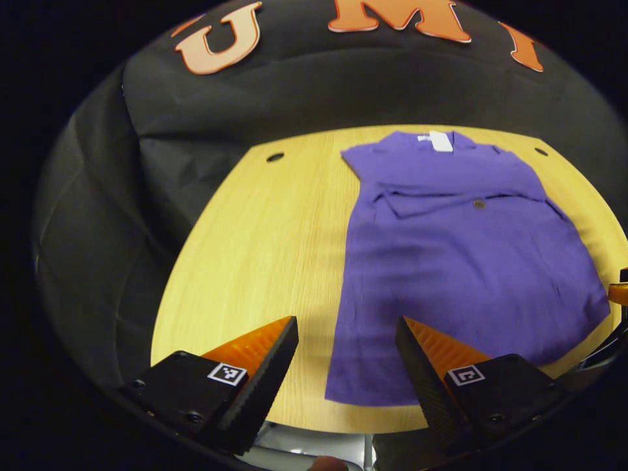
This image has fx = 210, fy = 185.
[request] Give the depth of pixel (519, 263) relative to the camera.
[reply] 0.172 m
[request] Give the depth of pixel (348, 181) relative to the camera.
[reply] 0.406 m
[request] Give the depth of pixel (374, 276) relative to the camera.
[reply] 0.237 m
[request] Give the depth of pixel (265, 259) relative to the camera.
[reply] 0.320 m
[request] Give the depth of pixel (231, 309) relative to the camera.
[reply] 0.274 m
